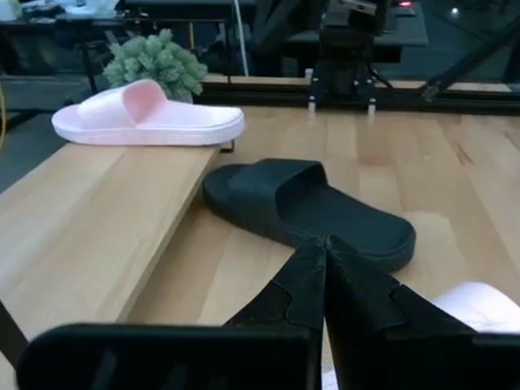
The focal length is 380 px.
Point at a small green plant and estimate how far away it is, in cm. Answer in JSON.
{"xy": [151, 57], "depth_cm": 55.1}
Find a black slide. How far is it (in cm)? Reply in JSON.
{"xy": [272, 195], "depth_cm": 36.5}
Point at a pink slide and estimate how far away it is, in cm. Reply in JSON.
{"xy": [125, 116], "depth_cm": 45.6}
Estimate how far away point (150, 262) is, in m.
0.31
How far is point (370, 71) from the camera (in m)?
0.72
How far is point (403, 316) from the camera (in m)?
0.06
